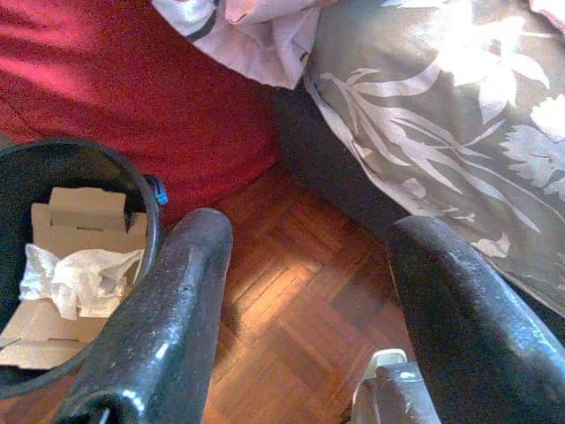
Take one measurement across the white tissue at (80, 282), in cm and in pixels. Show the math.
Real size: about 14.4 cm
Edge pixels: (22, 280), (125, 285)
Size in pixels = sqrt((125 - 22)^2 + (285 - 280)^2) = 103 px
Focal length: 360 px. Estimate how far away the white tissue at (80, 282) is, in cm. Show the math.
Depth = focal length * real size / size in pixels = 360 * 14.4 / 103 = 50.3 cm
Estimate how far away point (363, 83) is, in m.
0.378
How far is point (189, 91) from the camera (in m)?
0.491
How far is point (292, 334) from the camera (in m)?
0.601
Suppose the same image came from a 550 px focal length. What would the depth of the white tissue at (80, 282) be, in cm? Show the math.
Depth = focal length * real size / size in pixels = 550 * 14.4 / 103 = 76.9 cm
